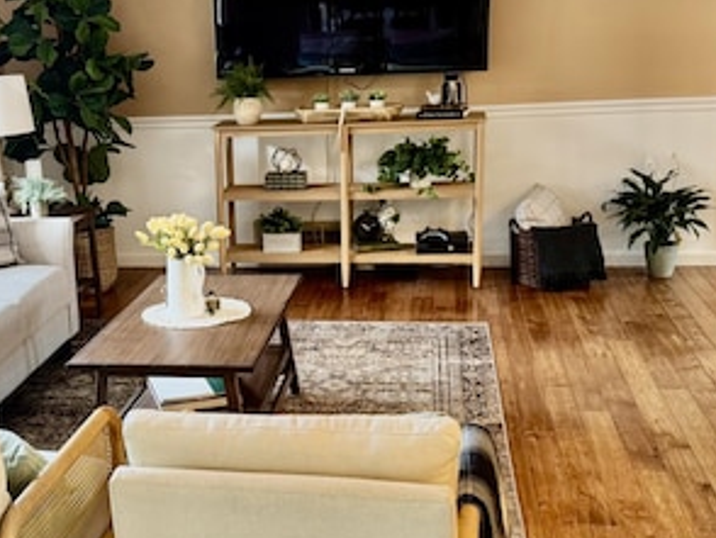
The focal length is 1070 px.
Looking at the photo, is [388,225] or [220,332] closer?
[220,332]

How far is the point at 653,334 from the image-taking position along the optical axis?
16.4 feet

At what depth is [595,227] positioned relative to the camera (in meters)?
5.84

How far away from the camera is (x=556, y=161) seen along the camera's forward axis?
6.15 metres

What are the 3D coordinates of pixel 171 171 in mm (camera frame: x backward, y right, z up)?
(-6327, -1115, 584)

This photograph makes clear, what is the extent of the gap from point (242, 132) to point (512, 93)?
4.98ft

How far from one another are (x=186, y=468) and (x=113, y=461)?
0.76 m

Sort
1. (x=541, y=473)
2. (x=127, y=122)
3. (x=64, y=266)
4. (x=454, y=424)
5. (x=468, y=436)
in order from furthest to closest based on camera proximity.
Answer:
(x=127, y=122), (x=64, y=266), (x=541, y=473), (x=468, y=436), (x=454, y=424)

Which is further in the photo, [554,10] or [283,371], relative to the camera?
[554,10]

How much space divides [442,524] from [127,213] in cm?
480

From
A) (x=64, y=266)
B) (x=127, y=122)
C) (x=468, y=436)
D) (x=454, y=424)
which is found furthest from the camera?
(x=127, y=122)

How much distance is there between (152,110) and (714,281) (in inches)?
127

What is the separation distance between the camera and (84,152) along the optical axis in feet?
19.3

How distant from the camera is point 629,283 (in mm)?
5879

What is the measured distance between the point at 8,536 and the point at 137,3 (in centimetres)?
475

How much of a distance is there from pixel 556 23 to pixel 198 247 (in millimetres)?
3118

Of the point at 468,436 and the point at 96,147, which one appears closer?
the point at 468,436

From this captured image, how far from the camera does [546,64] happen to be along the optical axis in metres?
6.05

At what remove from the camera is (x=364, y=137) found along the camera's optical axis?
620 cm

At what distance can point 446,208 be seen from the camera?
6250mm

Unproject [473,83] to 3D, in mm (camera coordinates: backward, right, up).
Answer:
(-6090, 628, 1029)

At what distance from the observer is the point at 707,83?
238 inches

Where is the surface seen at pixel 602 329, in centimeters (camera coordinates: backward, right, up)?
(-507, 109, -28)
